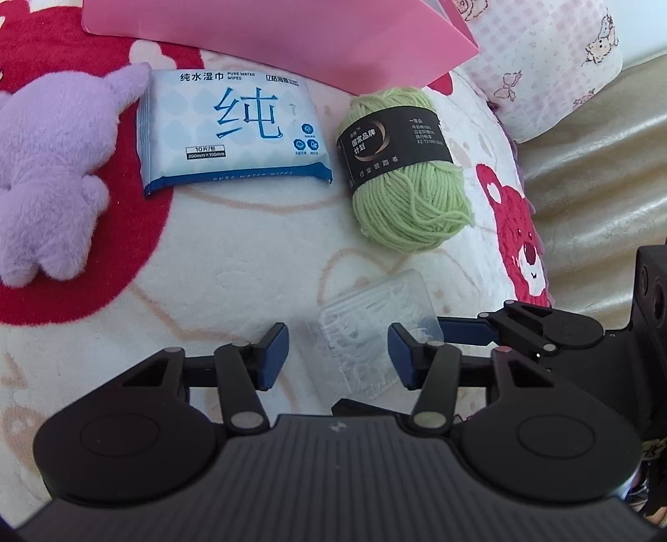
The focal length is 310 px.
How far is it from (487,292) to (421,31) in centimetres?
25.5

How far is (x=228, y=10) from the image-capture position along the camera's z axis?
0.14 m

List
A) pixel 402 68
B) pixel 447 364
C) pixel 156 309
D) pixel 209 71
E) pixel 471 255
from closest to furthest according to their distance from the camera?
pixel 447 364
pixel 156 309
pixel 209 71
pixel 402 68
pixel 471 255

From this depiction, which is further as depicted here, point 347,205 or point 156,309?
point 347,205

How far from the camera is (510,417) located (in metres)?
0.06

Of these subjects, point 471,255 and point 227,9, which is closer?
point 227,9

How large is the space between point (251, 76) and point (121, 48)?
98 millimetres

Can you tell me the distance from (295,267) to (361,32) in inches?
6.63

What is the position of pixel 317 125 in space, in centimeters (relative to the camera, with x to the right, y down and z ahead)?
(-1.2, -8.7, 19.4)

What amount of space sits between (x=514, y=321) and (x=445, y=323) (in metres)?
0.05

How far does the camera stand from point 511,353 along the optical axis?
9.0 centimetres

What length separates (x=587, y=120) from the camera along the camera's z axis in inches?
22.03

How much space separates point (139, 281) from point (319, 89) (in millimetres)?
199

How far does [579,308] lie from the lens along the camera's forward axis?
0.56 m

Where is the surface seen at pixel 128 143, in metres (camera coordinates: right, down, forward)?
(-0.113, -0.061, 0.133)

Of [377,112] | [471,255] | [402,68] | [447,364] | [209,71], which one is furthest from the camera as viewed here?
[471,255]

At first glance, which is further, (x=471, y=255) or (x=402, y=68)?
(x=471, y=255)

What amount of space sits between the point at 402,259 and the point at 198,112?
17.5 centimetres

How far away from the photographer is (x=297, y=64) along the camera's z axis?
20.7cm

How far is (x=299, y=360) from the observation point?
16.4 centimetres

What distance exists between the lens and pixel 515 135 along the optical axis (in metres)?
0.61

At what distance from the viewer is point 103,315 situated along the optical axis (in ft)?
0.36

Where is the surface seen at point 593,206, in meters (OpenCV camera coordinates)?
(0.659, -0.129, 0.587)
